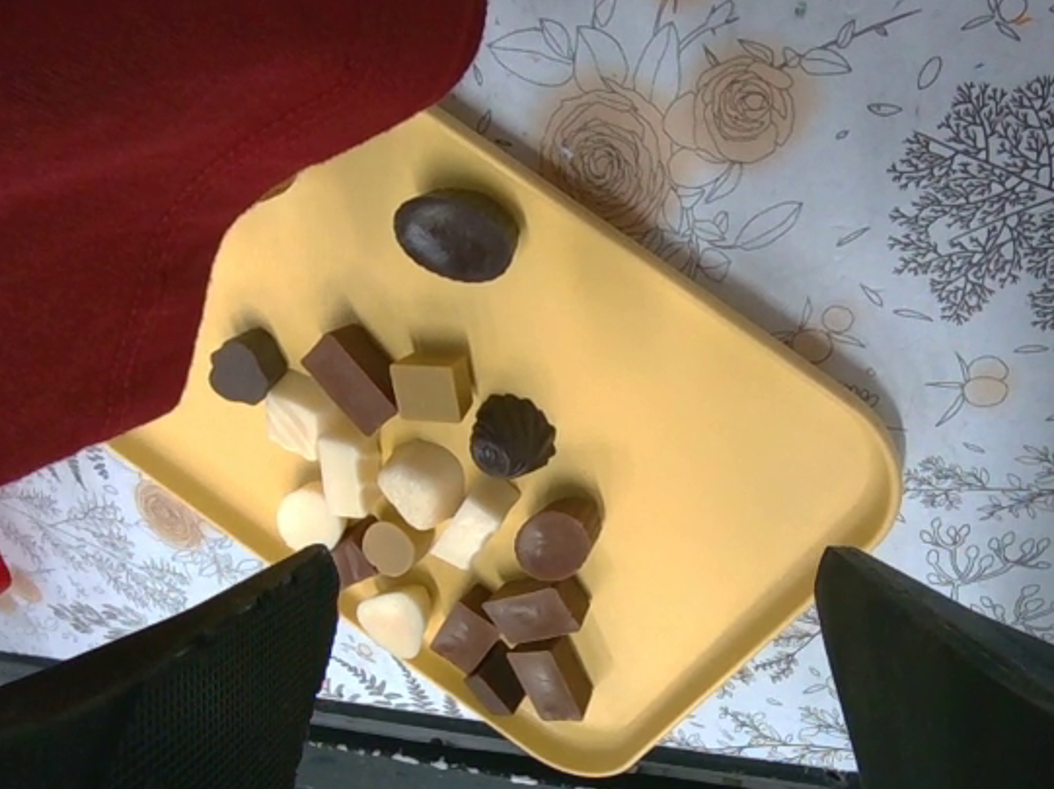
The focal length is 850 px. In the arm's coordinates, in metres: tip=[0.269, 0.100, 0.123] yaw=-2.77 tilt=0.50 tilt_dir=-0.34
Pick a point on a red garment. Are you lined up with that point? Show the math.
Red garment: pixel (16, 143)
Spot straight below the gripper: (733, 330)
Gap right in the picture ≈ -0.060 m
Gap up in the picture ≈ 0.073 m
Picture right, in the arm's axes = (cos(yaw), sin(yaw)) = (cos(-2.77), sin(-2.77)) = (-0.932, -0.363)
Picture up, in the arm's axes = (-sin(yaw), cos(yaw)) = (0.363, -0.932)
Move = gap right × picture right + gap up × picture up = -0.060 × (-0.932, -0.363) + 0.073 × (0.363, -0.932) = (0.082, -0.046) m
New position = tip + move = (0.269, 0.100) + (0.082, -0.046) = (0.351, 0.054) m
Distance to move = √(0.082² + (-0.046)²) = 0.094 m
Lined up (within 0.02 m)? 0.094 ≥ 0.02, so no
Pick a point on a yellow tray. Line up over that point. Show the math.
Yellow tray: pixel (733, 460)
Spot straight below the gripper: (733, 330)
Gap right in the picture ≈ 0.002 m
Gap up in the picture ≈ -0.047 m
Picture right, in the arm's axes = (cos(yaw), sin(yaw)) = (cos(-2.77), sin(-2.77)) = (-0.932, -0.363)
Picture up, in the arm's axes = (-sin(yaw), cos(yaw)) = (0.363, -0.932)
Move = gap right × picture right + gap up × picture up = 0.002 × (-0.932, -0.363) + (-0.047) × (0.363, -0.932) = (-0.019, 0.043) m
New position = tip + move = (0.269, 0.100) + (-0.019, 0.043) = (0.250, 0.143) m
Distance to move = √((-0.019)² + 0.043²) = 0.047 m
Lined up before moving (within 0.02 m)? 0.047 ≥ 0.02, so no
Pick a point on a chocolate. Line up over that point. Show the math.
Chocolate: pixel (511, 447)
Spot straight below the gripper: (733, 330)
Gap right in the picture ≈ -0.069 m
Gap up in the picture ≈ -0.050 m
Picture right, in the arm's axes = (cos(yaw), sin(yaw)) = (cos(-2.77), sin(-2.77)) = (-0.932, -0.363)
Picture up, in the arm's axes = (-sin(yaw), cos(yaw)) = (0.363, -0.932)
Move = gap right × picture right + gap up × picture up = -0.069 × (-0.932, -0.363) + (-0.050) × (0.363, -0.932) = (0.046, 0.072) m
New position = tip + move = (0.269, 0.100) + (0.046, 0.072) = (0.315, 0.172) m
Distance to move = √(0.046² + 0.072²) = 0.085 m
Lined up before moving (within 0.02 m)? 0.085 ≥ 0.02, so no
